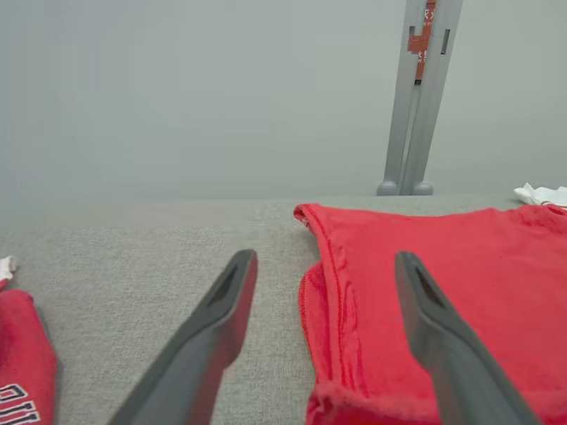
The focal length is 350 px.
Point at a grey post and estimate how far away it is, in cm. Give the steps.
Position in the image: (418, 98)
Endpoints: (394, 94), (440, 101)
Span in pixels = √((440 - 394)² + (101 - 94)²) = 47 px
Actual span ≈ 7.9 cm
Distance from the camera = focal length · actual span / span in pixels = 350 · 7.9 / 47 = 58.8 cm
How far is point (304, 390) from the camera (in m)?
0.177
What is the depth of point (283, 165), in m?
0.638
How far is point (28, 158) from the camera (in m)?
0.605
